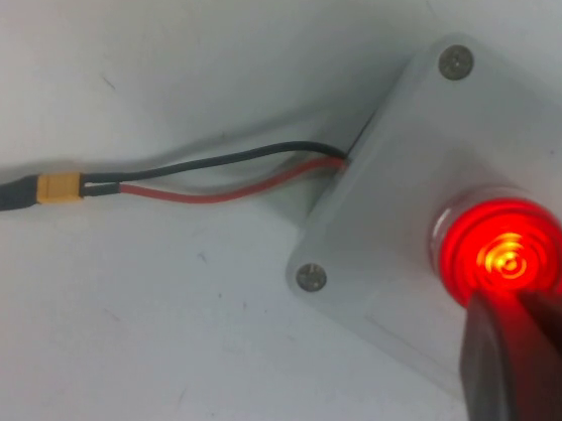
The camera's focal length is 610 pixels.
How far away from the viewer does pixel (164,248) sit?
22.2 cm, roughly.
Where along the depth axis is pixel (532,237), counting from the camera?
Its depth is about 13.0 cm.
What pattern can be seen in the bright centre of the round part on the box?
It shows bright concentric rings.
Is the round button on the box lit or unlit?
The button is lit.
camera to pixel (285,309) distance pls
Roughly 22.0 cm from the viewpoint.
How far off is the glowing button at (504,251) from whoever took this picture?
Close to 13.2 cm.
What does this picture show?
A grey box with a glowing red button sits on a pale surface, with black and red wires running from it to a yellow connector, and a dark gripper finger reaches in near the button.
